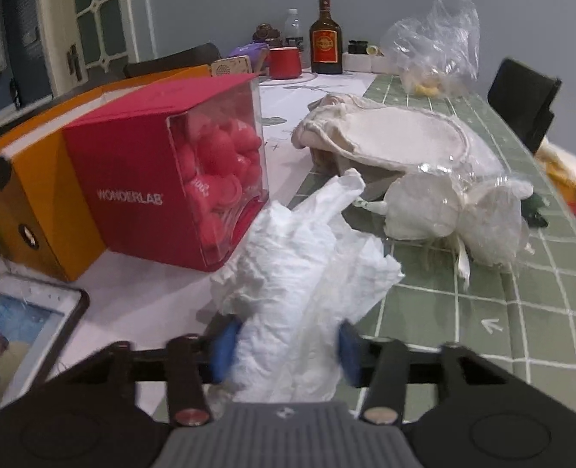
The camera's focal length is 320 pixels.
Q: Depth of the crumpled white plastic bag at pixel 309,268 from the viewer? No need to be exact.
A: The camera is 0.13 m from the crumpled white plastic bag at pixel 309,268.
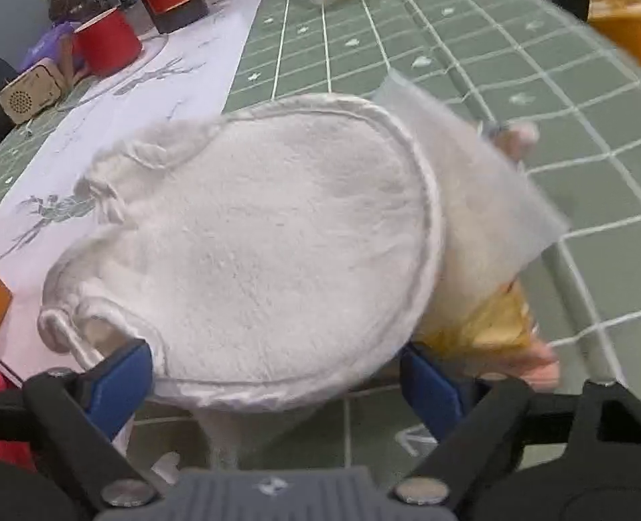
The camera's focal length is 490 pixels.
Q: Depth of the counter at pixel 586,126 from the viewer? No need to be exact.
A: The camera is 0.23 m from the counter at pixel 586,126.
